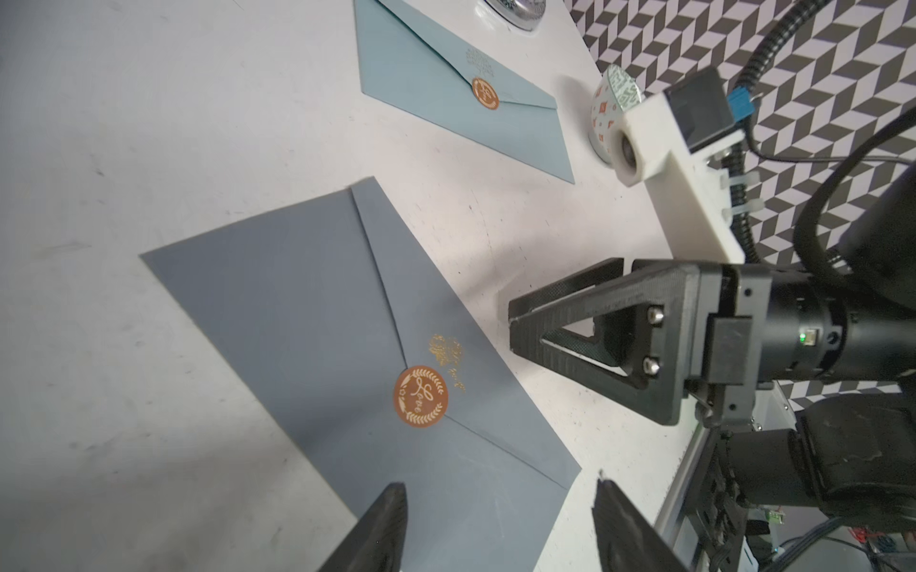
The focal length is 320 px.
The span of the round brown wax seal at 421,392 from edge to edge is 3.0 centimetres.
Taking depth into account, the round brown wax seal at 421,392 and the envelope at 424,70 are 24.2 centimetres apart.
